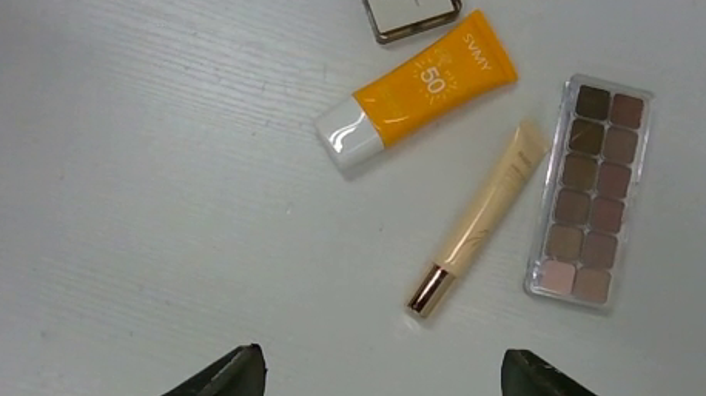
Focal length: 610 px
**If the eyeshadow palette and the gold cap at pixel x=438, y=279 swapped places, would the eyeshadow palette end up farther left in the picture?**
Yes

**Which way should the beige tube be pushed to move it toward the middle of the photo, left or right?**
Left

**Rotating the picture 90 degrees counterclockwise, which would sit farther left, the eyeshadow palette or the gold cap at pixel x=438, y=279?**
The eyeshadow palette

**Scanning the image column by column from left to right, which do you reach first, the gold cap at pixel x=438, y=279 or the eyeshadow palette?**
The gold cap

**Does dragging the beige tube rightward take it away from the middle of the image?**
Yes

